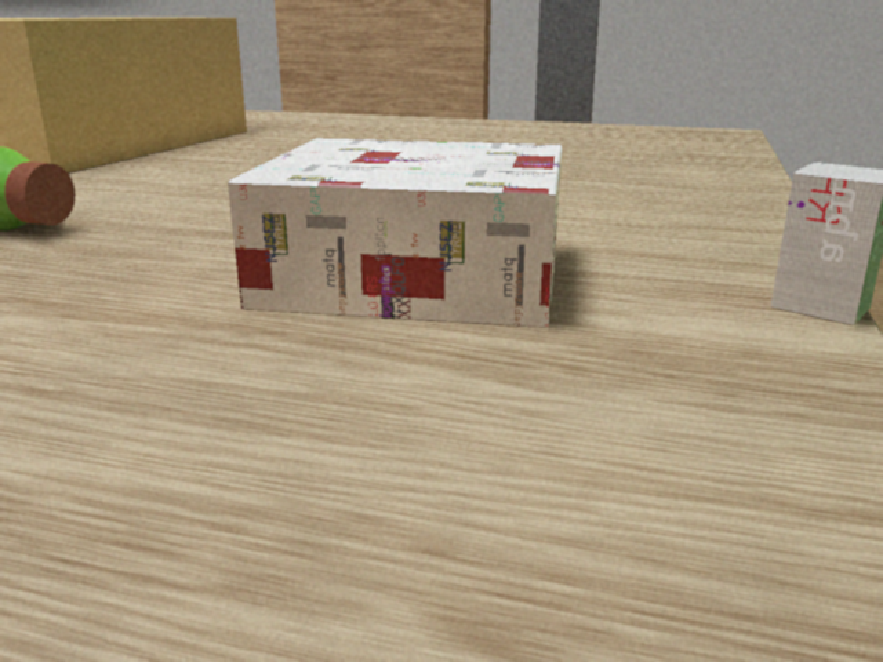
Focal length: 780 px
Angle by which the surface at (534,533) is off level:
0 degrees
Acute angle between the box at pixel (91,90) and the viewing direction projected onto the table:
21 degrees
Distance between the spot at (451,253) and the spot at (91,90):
40 centimetres
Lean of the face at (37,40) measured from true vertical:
0 degrees
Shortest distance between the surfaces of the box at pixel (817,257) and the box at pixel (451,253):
8 centimetres
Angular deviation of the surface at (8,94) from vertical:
0 degrees
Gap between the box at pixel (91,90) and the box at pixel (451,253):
25 centimetres
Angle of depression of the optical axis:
22 degrees
